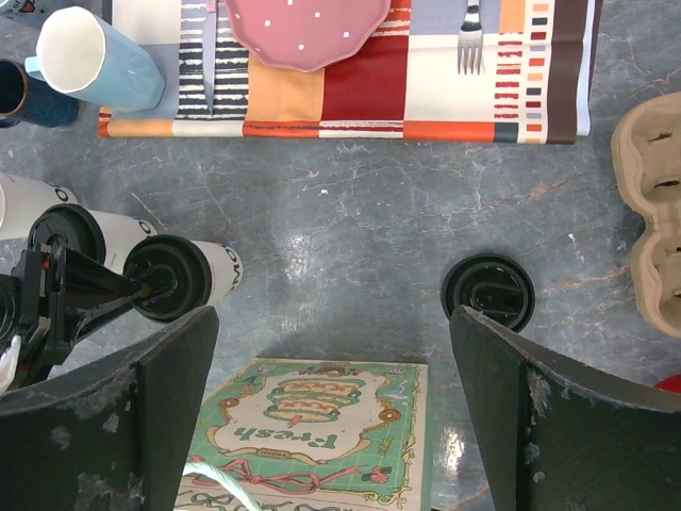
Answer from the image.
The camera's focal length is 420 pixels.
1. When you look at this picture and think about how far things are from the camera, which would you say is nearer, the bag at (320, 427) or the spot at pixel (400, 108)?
Closer: the bag at (320, 427)
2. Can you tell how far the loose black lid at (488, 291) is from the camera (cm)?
It's about 40.8 centimetres away.
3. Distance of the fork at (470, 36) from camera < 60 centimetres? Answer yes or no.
yes
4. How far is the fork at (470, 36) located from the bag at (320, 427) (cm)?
Somewhere around 41.1 centimetres.
